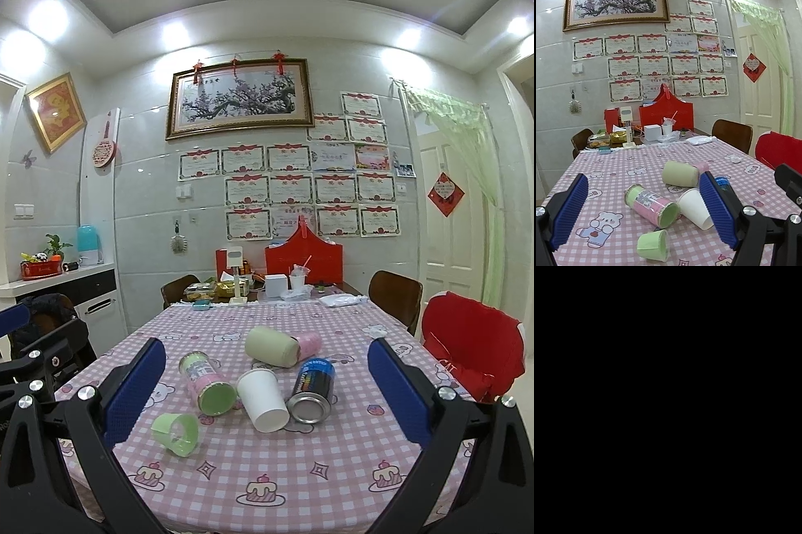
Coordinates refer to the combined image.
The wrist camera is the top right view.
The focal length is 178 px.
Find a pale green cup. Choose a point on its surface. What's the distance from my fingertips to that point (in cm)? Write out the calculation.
Where the fingertips would meet: at (642, 174), depth: about 13.1 cm
Pale green cup: at (679, 173), depth: about 51.6 cm
Forward = object depth - fingertip depth = 51.6 - 13.1 = 38.5 cm
Right of the fingertips: about 11.0 cm
Down from the fingertips: about 10.0 cm
Distance = sqrt(forward^2 + right^2 + down^2) = sqrt(38.5^2 + 11.0^2 + 10.0^2) = 41.3 cm
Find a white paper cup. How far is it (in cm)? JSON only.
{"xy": [695, 208], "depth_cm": 34.3}
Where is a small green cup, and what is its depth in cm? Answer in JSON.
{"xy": [652, 244], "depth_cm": 25.3}
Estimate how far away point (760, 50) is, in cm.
186.1
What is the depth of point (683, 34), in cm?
141.5
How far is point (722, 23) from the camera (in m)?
1.42
